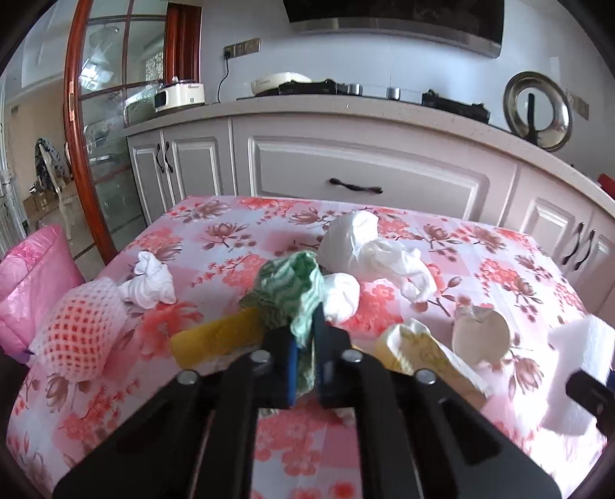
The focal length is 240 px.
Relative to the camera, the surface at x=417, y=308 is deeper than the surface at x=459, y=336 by 0.072 m.
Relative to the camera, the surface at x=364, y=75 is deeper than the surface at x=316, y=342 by 0.722 m.
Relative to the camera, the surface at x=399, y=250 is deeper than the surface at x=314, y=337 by 0.097 m.
